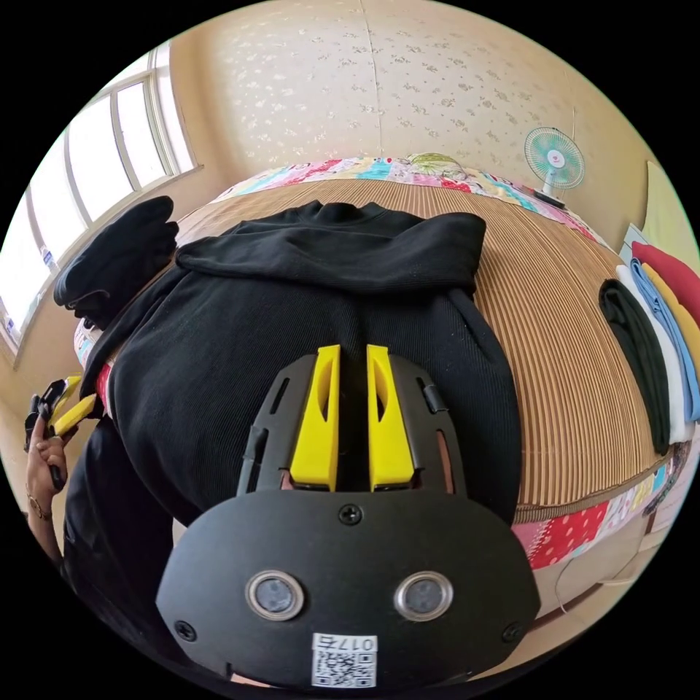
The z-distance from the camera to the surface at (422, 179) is 25.7 in.
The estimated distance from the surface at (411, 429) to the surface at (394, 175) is 41.5 in.
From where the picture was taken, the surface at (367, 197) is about 18.3 in away.
